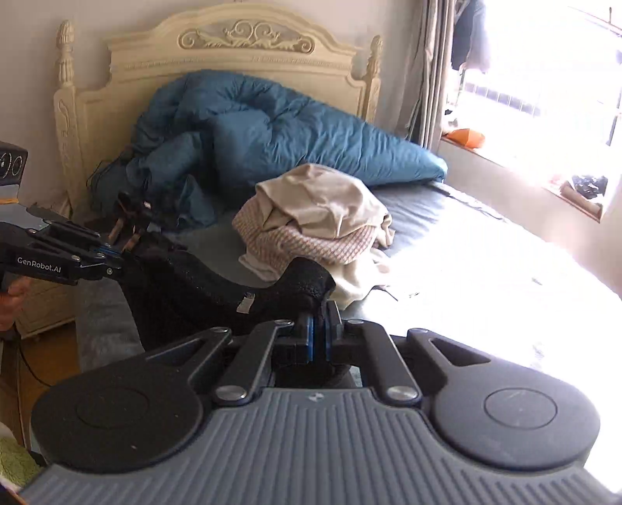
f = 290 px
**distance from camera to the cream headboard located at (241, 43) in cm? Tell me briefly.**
The cream headboard located at (241, 43) sits about 109.8 centimetres away.

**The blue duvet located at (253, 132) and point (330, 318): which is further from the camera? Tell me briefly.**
The blue duvet located at (253, 132) sits farther back.

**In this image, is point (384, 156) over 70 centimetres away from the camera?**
yes

